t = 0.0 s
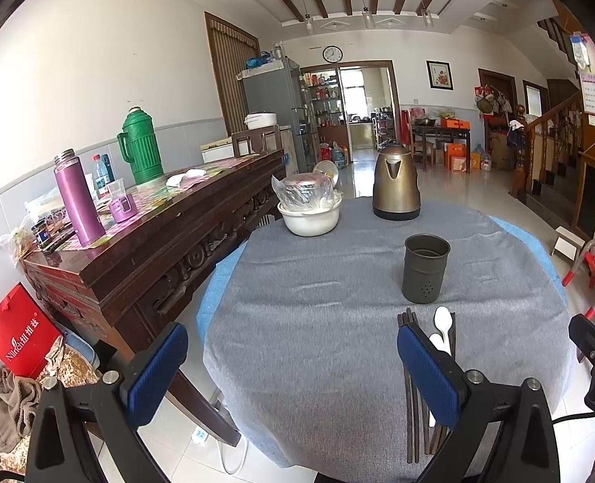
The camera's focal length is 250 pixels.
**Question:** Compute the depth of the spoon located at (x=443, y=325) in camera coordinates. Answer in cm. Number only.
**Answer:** 34.5

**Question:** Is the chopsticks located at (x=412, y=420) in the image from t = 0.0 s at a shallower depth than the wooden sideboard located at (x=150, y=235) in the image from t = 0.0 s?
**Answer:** Yes.

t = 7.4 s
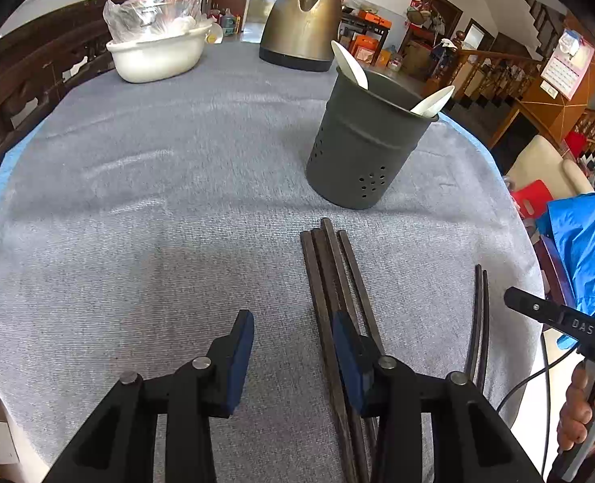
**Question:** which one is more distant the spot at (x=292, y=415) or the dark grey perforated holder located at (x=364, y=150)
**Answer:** dark grey perforated holder located at (x=364, y=150)

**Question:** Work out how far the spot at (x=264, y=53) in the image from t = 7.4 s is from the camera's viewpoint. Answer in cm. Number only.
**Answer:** 38.4

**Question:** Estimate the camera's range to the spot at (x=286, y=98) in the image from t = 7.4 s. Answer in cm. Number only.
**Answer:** 30.2

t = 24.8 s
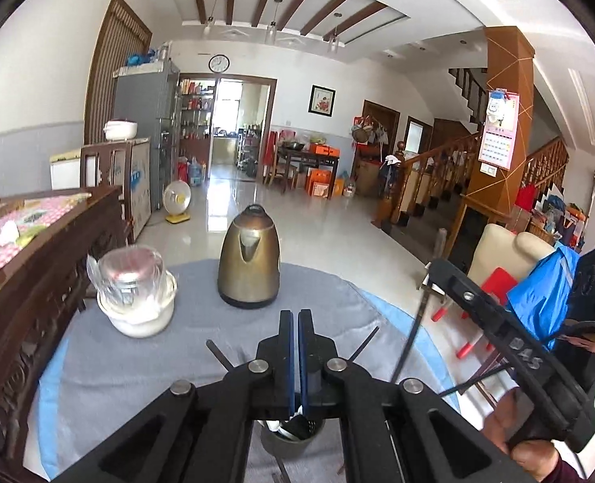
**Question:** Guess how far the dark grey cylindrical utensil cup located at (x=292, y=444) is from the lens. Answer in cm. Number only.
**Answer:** 23.1

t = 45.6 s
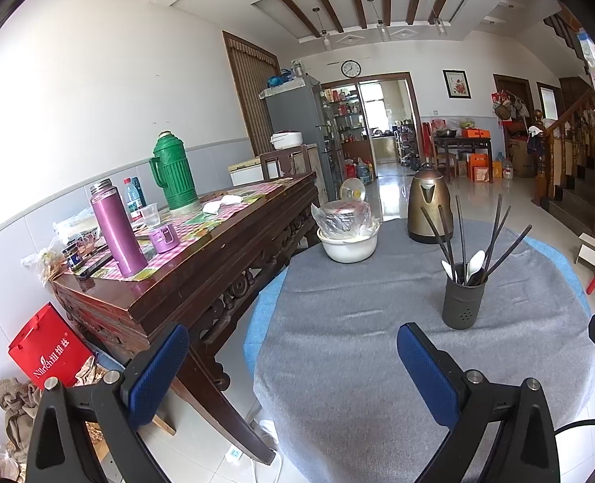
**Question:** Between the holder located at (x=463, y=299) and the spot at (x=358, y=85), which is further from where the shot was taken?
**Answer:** spot at (x=358, y=85)

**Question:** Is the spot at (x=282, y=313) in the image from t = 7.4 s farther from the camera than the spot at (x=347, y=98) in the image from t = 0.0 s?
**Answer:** No.

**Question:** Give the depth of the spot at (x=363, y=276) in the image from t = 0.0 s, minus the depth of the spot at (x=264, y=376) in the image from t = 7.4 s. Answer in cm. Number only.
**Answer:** 38.2

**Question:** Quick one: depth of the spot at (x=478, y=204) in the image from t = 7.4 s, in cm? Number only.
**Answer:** 28.4

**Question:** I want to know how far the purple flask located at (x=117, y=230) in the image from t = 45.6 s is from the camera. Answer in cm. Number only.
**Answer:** 37.2

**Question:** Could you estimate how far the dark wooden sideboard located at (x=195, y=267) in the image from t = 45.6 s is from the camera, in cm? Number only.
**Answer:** 43.4

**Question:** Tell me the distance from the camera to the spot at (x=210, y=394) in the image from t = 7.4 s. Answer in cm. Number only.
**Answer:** 6.0

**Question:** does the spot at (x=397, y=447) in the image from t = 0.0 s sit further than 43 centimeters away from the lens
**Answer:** No.

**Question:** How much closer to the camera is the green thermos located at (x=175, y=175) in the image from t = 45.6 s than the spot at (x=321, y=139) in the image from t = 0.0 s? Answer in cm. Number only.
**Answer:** 345.6

